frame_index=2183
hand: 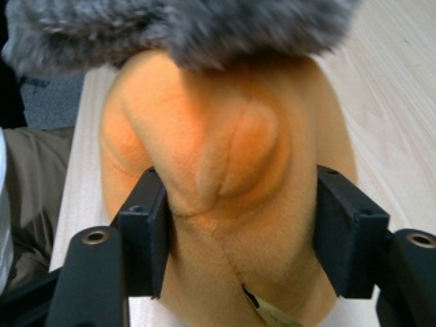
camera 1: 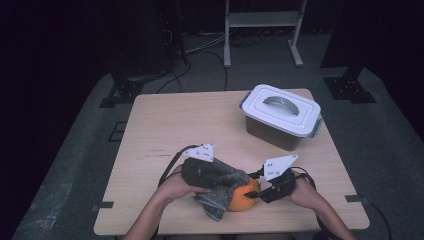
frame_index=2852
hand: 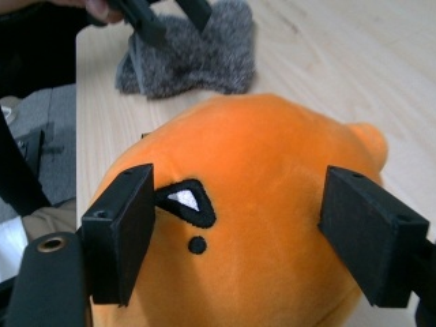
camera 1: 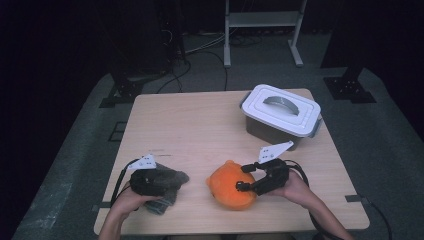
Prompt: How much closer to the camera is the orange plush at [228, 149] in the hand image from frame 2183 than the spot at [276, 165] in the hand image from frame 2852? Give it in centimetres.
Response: 2.7

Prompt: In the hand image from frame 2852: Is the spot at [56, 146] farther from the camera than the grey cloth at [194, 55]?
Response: yep

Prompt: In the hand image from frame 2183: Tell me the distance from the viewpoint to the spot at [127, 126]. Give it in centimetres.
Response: 10.5

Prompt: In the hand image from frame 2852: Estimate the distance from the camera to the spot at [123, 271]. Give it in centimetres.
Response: 6.8

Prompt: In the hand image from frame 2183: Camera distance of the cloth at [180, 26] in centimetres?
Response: 8.2

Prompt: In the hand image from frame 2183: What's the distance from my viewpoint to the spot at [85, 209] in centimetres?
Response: 19.0

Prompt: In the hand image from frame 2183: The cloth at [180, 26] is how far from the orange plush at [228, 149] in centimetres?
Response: 3.8

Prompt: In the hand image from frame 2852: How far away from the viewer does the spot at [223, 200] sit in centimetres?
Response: 9.3

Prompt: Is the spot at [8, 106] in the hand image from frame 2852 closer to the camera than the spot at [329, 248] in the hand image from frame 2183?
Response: nope

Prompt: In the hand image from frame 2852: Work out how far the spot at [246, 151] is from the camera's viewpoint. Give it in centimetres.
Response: 9.8

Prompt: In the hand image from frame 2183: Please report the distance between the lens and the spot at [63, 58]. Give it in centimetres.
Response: 10.1

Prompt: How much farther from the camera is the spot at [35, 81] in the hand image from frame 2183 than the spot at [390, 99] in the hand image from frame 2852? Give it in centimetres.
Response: 95.6

